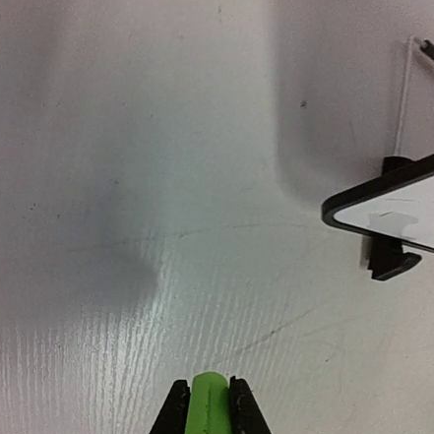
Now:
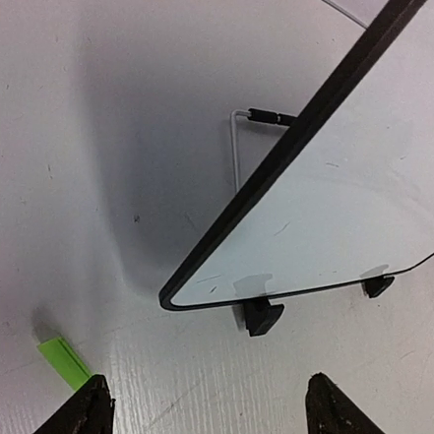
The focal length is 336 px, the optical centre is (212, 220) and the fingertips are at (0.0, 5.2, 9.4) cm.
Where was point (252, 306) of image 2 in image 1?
[387, 246]
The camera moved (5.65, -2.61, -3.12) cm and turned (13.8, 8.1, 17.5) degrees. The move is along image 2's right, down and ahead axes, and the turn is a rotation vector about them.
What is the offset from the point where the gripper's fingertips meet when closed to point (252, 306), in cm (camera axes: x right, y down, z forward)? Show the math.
Same point in image 1: (387, 246)
Lens distortion: too large to triangulate
Depth ≈ 21.4 cm
Right of the camera ≈ 2.6 cm
Down from the camera ≈ 5.7 cm
Offset = (right, down, depth) - fingertips = (2.6, 5.7, 21.4) - (0.0, 5.2, 9.4) = (2.6, 0.5, 12.0) cm
Would the fingertips close on that exact spot? no
